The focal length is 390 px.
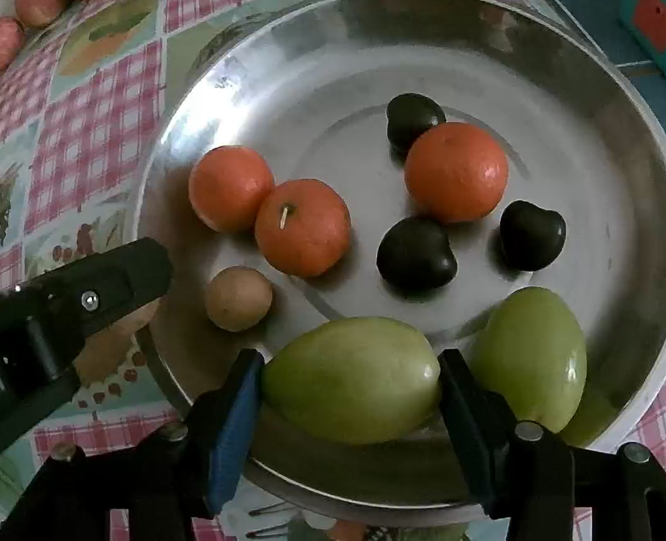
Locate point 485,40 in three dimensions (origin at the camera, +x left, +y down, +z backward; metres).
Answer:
(-0.074, -0.113, -0.155)

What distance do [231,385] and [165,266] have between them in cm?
4.3

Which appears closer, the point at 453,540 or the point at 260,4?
the point at 453,540

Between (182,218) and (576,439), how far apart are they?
0.17 meters

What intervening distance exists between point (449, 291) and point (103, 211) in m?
0.18

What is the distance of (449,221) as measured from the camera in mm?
135

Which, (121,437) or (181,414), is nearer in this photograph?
(181,414)

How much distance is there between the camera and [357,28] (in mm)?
167

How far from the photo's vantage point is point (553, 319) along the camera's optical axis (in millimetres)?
103

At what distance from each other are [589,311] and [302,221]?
0.12 m

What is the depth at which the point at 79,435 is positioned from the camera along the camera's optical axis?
0.15 metres

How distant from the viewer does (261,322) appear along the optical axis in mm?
152

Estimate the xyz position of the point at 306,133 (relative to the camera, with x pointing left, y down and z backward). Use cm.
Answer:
(1.3, -6.4, -17.3)

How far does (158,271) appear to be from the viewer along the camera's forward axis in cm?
10.8

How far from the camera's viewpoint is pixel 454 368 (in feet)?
0.32

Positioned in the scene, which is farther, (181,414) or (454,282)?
(454,282)

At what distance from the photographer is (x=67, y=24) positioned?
27.2 cm
